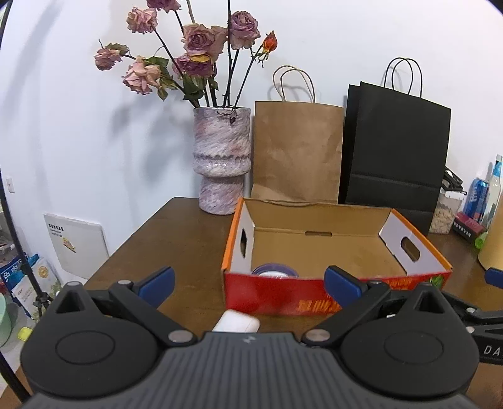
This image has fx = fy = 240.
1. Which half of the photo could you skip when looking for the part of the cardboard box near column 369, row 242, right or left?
left
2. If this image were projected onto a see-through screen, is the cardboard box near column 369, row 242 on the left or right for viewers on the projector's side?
right
